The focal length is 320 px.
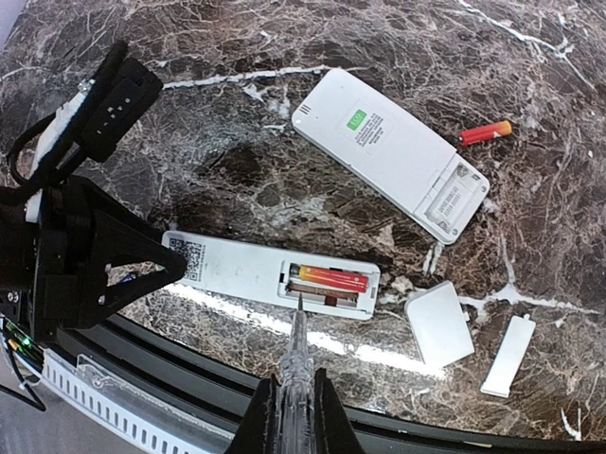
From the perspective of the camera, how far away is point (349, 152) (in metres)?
0.200

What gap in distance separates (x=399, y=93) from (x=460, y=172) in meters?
0.073

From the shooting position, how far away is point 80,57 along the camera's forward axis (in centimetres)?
26.5

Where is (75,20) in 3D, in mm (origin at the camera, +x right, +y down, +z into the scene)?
(-263, -249, 273)

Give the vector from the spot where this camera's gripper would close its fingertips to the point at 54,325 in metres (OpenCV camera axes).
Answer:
(-0.117, -0.004, 0.030)

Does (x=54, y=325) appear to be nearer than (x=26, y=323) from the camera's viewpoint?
Yes

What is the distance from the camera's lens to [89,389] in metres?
0.240

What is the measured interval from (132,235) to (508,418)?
0.298 metres

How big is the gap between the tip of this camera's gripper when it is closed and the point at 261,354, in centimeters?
13.5

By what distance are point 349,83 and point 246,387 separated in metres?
0.230

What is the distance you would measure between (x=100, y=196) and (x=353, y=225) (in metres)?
0.168

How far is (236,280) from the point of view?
204 millimetres

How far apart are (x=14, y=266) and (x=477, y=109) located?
0.999ft

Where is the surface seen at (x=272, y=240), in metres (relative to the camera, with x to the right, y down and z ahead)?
(-0.015, 0.009, 0.223)

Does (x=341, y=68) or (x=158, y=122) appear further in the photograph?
(x=158, y=122)

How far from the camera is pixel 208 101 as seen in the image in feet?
0.774

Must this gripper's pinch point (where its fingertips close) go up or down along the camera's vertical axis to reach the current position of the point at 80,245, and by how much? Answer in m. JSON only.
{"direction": "up", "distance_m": 0.043}

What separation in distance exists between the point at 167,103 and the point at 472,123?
0.240 m

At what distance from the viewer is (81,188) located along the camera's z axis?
17.0 centimetres

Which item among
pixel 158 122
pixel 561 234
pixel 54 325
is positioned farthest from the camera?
pixel 158 122

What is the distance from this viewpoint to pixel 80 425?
9.54 inches

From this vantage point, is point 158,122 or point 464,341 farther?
point 158,122

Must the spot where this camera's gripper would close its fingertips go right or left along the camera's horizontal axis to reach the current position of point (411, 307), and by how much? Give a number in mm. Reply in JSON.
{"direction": "right", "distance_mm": 76}

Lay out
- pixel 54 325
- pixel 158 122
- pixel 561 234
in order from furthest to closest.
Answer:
pixel 158 122 → pixel 561 234 → pixel 54 325

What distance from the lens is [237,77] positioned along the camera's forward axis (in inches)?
9.18

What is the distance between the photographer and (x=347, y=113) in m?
0.201

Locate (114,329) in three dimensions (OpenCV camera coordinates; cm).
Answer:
(-15.6, 8.8, 24.2)
